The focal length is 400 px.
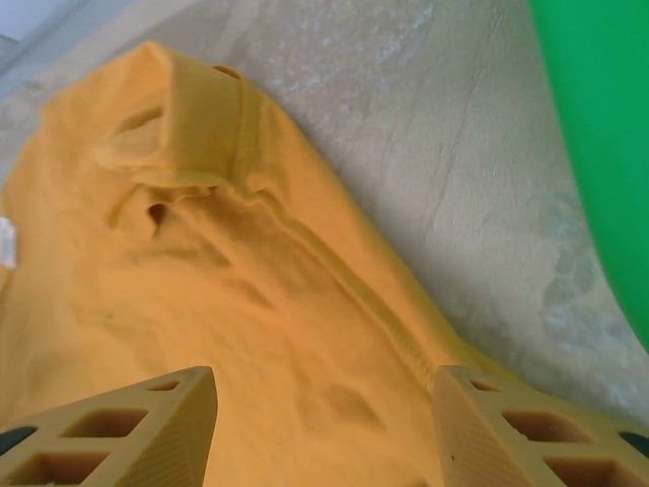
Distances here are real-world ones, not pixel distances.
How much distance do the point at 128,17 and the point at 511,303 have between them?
291mm

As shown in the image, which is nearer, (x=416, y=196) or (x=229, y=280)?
(x=416, y=196)

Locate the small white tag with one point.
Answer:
[6,244]

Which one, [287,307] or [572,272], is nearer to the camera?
[572,272]

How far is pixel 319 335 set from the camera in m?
0.18

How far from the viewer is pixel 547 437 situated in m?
0.07

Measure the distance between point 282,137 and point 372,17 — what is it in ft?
0.22

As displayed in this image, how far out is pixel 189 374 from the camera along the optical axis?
8.5 centimetres

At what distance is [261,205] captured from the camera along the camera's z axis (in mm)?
193

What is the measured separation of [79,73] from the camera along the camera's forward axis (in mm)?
295

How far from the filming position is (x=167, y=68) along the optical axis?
0.17 meters

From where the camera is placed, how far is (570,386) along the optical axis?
144 millimetres

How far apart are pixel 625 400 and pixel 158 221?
0.798 feet

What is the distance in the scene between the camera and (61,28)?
1.022ft

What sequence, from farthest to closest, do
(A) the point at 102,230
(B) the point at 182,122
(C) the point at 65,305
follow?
1. (C) the point at 65,305
2. (A) the point at 102,230
3. (B) the point at 182,122

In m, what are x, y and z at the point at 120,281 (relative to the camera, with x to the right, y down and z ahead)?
(-0.138, 0.028, 0.271)

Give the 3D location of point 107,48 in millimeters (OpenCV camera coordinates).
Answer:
(-150, -135, 278)

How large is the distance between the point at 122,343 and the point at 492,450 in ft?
0.88
